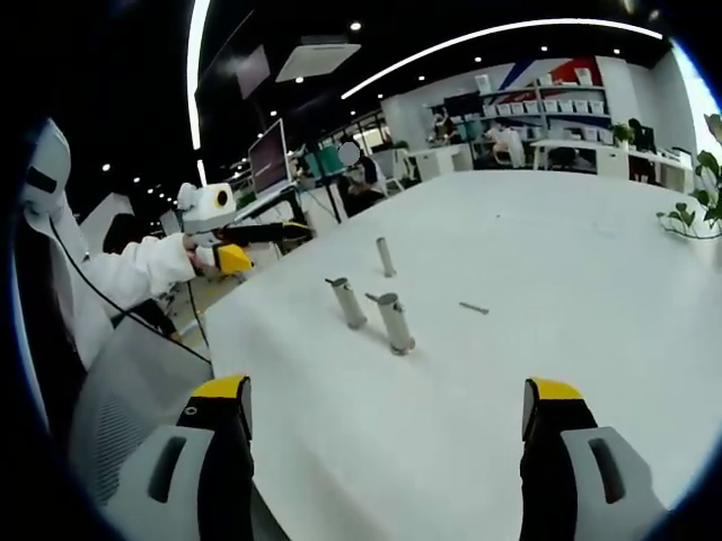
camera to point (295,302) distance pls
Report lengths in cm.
approximately 39.7 cm
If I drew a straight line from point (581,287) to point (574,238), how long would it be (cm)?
approximately 14.6 cm
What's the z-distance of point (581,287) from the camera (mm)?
approximately 212 mm
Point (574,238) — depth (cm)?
approximately 29.9 cm
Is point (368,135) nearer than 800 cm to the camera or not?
yes
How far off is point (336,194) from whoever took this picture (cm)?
approximately 220.5 cm
